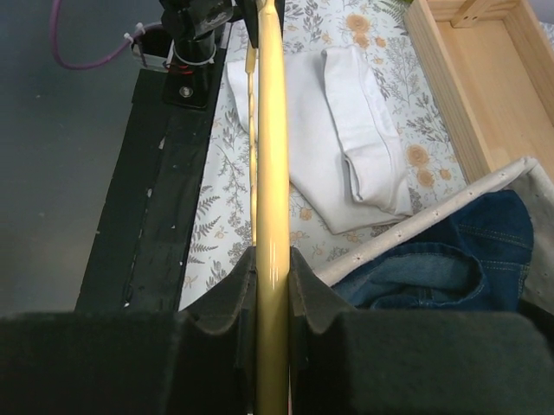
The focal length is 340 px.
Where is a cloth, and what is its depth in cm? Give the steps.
Location: (347, 164)
Edges: (324, 51), (359, 227)
Size in pixels = √((359 - 324)² + (227 - 51)²) = 179 px
Actual size ≈ 28.4 cm
Depth = focal length · actual size / size in pixels = 340 · 28.4 / 179 = 53.9 cm
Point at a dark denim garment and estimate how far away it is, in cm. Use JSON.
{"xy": [466, 264], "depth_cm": 35.0}
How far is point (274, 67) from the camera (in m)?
0.15
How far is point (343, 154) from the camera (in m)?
0.54
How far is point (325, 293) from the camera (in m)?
0.09
